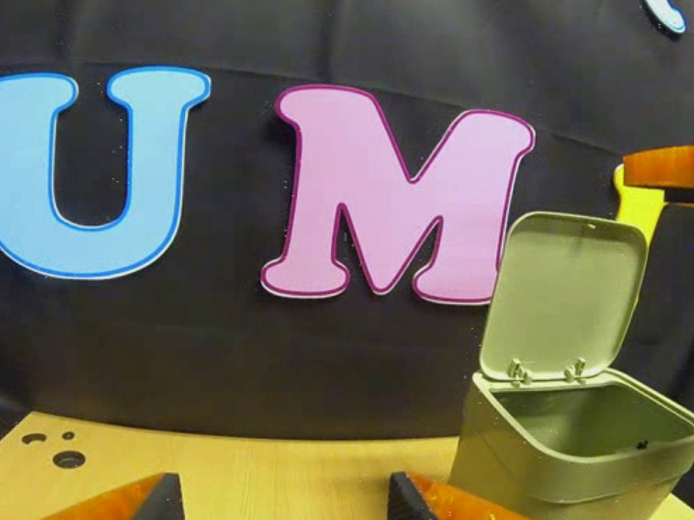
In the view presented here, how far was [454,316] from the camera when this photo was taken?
2.091 feet

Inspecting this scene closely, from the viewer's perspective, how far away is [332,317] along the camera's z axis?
60.2 cm

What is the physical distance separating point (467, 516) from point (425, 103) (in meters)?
0.552

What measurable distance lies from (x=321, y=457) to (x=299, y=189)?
1.514 feet

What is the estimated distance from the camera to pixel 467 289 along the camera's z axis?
0.622m

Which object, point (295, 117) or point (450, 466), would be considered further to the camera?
point (450, 466)

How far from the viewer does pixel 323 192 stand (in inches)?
21.25

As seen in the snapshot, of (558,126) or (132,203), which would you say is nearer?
(132,203)

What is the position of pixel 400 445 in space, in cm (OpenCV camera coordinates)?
(10.0, 35.1, 69.8)

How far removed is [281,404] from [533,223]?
46.0 centimetres

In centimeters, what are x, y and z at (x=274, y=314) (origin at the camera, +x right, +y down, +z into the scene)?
(-9.6, 8.2, 58.3)

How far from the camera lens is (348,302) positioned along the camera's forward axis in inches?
23.52

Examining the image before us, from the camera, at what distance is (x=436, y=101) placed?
0.560 m

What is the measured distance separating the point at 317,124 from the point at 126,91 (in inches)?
9.24

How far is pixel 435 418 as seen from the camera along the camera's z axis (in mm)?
685

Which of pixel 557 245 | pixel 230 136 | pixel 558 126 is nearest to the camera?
pixel 557 245

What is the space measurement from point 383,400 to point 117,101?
607 millimetres

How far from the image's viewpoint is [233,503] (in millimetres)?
500

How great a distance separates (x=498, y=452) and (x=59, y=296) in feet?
1.838

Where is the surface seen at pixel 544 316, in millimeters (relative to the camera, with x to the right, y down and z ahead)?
(206, 62, 431)

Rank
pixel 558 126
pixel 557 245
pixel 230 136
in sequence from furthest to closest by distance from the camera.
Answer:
pixel 558 126
pixel 230 136
pixel 557 245

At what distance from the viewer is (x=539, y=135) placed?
1.998 ft

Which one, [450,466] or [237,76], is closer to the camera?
[237,76]
